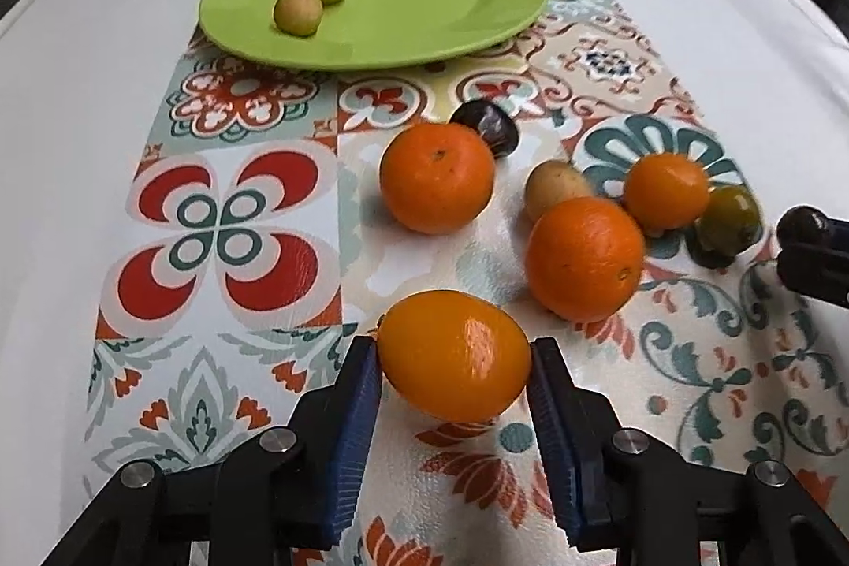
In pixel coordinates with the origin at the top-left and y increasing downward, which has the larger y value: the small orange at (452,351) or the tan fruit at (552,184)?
the small orange
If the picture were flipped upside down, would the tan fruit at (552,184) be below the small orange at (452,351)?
yes
